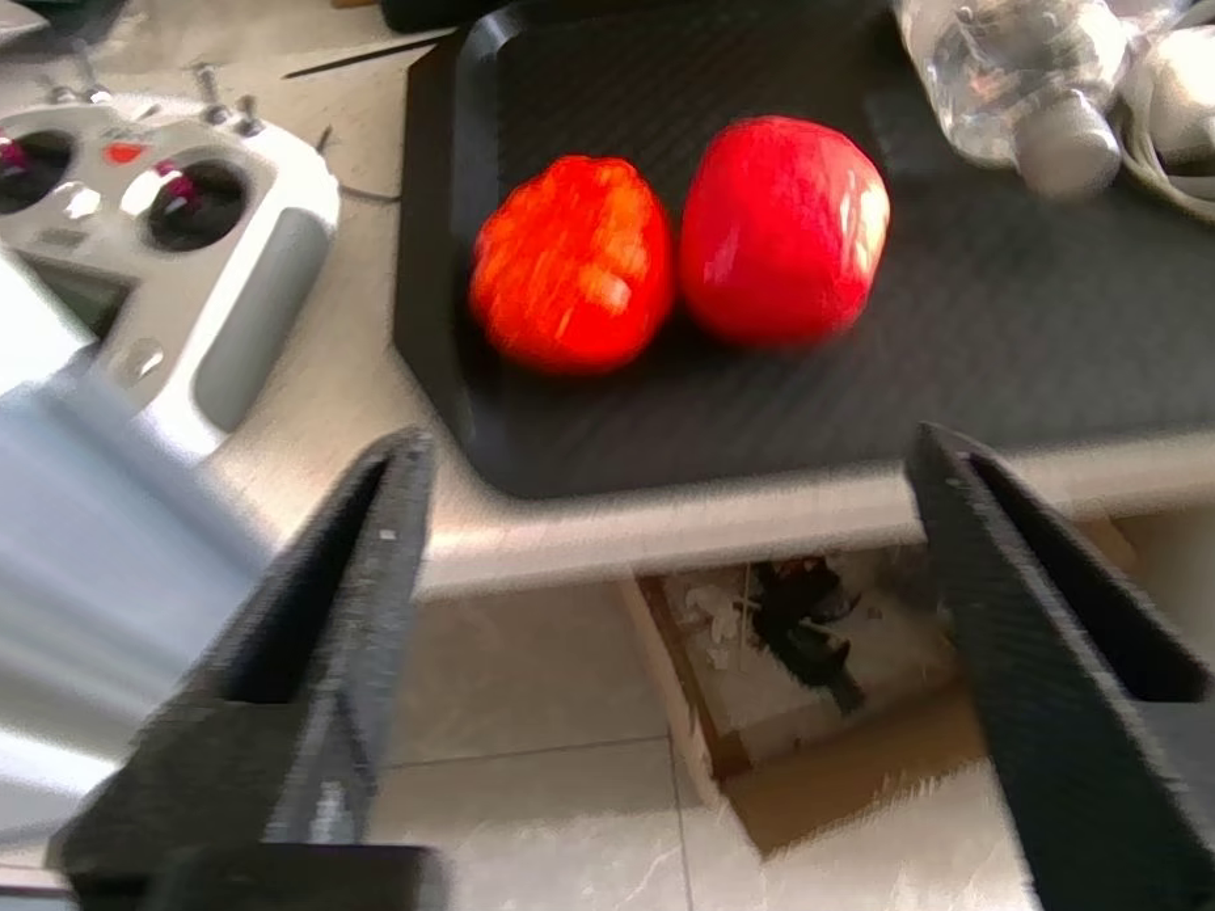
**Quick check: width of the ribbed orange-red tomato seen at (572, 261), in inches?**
3.2

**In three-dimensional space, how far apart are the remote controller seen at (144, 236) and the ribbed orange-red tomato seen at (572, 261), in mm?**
197

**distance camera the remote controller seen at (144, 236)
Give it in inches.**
14.9

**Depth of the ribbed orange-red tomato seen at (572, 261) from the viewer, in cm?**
32.8

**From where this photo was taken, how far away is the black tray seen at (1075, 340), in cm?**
34.8

